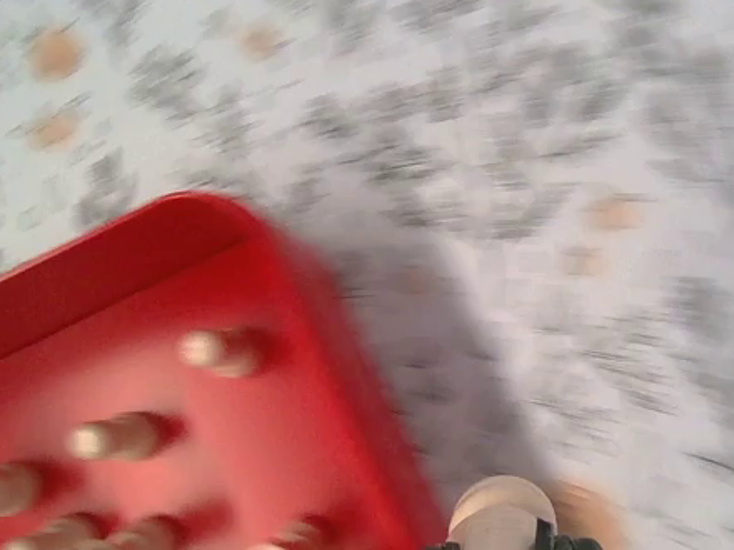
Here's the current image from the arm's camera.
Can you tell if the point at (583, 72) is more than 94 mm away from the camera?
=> Yes
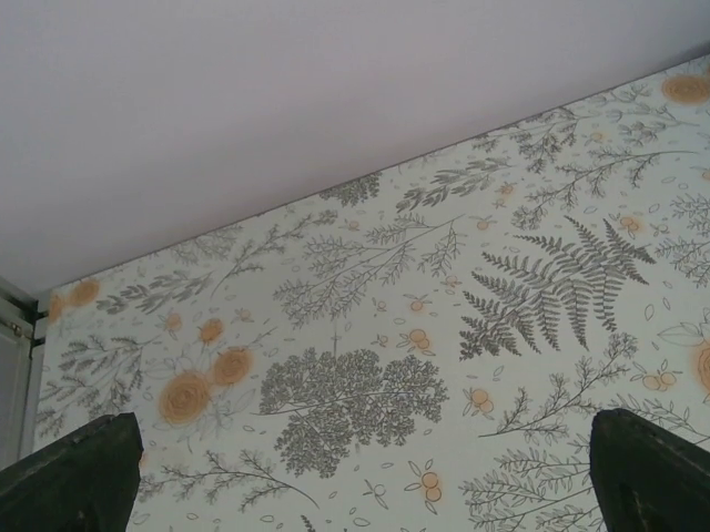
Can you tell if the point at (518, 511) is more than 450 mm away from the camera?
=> No
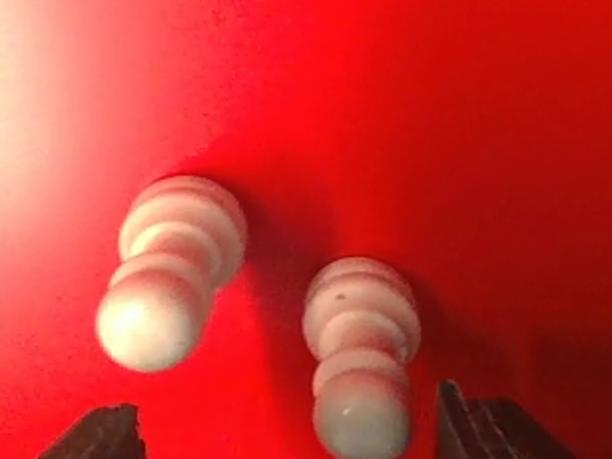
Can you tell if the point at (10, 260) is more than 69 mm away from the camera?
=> Yes
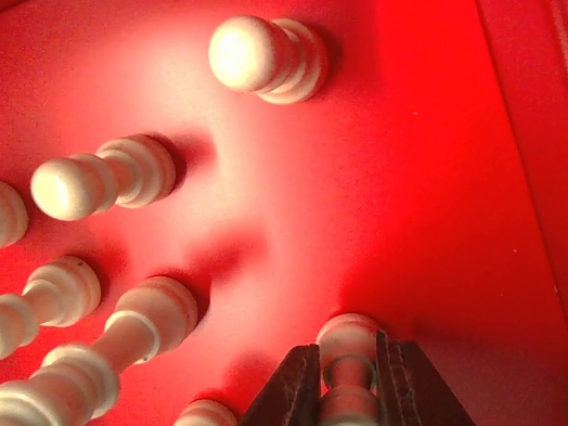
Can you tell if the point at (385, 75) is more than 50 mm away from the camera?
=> Yes
